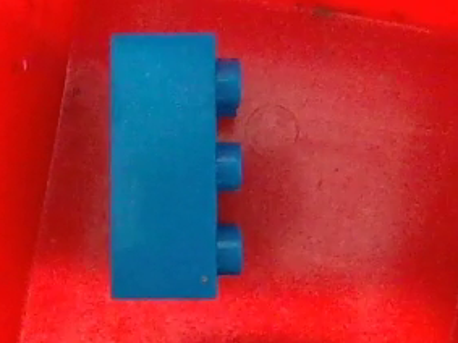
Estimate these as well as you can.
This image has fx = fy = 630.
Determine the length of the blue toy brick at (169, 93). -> Roughly 4.7 cm.
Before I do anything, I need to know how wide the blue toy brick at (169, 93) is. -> Roughly 2.4 cm.
